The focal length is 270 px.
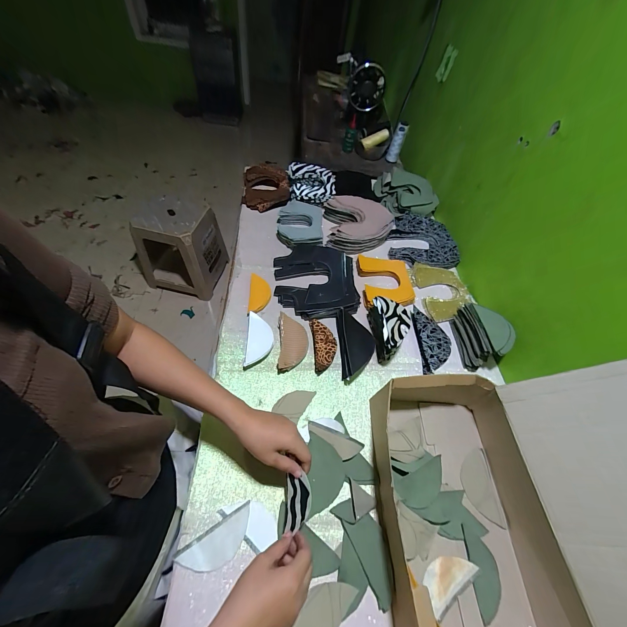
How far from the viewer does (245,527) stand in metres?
0.391

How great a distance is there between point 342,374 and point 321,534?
0.823ft

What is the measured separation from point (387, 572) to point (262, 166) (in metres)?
0.972

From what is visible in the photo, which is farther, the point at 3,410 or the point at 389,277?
the point at 389,277

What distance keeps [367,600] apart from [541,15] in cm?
104.3

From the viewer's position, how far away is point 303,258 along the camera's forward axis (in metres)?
0.674

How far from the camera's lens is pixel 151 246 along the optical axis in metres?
1.480

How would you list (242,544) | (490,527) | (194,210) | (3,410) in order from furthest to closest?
1. (194,210)
2. (490,527)
3. (242,544)
4. (3,410)

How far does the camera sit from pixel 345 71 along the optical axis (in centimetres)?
116.2

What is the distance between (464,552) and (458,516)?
43 mm

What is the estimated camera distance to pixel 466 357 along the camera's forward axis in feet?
1.895

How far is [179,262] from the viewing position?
4.959ft

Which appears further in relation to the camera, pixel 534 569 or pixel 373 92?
pixel 373 92

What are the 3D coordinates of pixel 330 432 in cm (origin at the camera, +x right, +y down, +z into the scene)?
(2.9, 20.6, 46.5)

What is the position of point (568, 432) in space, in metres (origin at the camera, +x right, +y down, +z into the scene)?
(0.356, 0.166, 0.376)

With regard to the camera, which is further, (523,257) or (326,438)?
(523,257)

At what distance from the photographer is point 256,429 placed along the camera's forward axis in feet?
1.207

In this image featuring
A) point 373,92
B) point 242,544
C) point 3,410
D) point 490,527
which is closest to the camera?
point 3,410

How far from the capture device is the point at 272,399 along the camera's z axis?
0.501m

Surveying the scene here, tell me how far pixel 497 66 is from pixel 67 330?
959 mm

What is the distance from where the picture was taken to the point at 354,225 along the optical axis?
0.710 meters

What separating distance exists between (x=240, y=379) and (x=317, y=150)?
0.933 meters

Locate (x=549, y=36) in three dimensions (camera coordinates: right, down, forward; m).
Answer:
(0.475, -0.558, 0.541)
